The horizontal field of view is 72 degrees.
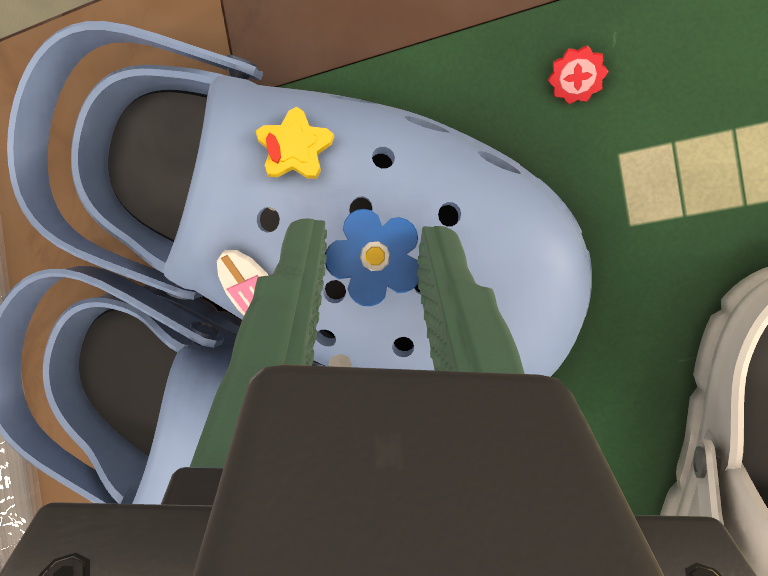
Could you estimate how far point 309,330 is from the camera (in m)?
0.12

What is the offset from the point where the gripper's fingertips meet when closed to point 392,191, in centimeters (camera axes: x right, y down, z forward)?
(0.7, -2.5, 4.2)

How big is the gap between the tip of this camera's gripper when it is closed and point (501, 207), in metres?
0.07

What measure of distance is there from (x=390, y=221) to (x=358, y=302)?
28 mm

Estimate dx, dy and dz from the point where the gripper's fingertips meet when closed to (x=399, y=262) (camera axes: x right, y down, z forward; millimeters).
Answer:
(9, 5, -1)

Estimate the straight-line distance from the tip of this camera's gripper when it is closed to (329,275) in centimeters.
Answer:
5.0

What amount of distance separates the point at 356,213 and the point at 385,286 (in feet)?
0.08

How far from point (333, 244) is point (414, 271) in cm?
2.7

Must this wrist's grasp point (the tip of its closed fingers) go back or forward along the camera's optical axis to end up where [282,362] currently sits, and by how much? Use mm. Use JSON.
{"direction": "back", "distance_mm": 67}

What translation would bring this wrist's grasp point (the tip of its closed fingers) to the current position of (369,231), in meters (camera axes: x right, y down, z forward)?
(-0.001, -0.005, 0.000)

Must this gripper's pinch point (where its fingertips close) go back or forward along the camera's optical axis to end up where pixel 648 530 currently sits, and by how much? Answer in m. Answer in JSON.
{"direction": "back", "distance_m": 0.105}

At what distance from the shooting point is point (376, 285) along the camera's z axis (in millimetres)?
166

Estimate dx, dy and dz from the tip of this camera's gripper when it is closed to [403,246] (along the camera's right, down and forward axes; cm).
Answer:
(1.0, 0.0, 0.0)

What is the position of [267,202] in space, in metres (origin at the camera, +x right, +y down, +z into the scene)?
(-0.046, -0.034, 0.209)

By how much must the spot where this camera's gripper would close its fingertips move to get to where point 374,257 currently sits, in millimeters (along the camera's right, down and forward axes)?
(1, 3, -2)

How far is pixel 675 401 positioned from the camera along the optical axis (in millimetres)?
270

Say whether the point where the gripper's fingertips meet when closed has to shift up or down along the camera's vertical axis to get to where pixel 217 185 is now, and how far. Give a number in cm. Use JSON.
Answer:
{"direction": "up", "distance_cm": 2.7}

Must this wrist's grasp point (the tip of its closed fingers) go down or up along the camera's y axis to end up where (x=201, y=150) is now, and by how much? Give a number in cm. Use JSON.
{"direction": "up", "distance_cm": 4.1}

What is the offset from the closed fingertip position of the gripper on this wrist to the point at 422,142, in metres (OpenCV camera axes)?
(0.020, -0.047, 0.051)

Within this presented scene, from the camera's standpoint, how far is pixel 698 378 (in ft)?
0.82
